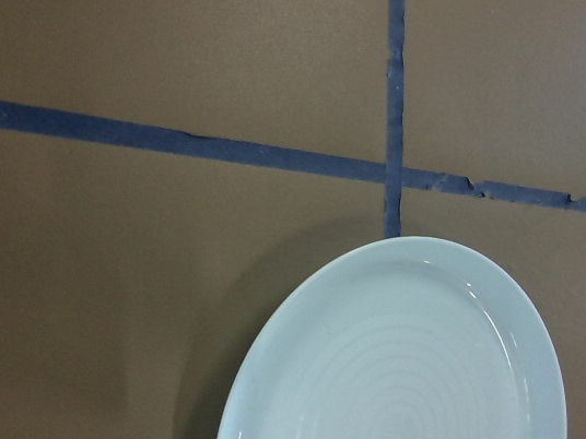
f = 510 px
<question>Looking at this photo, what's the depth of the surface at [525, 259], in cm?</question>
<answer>28.2 cm or so.</answer>
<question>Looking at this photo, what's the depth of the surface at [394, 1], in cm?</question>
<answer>25.7 cm or so.</answer>
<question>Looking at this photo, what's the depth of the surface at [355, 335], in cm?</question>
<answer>23.0 cm or so.</answer>
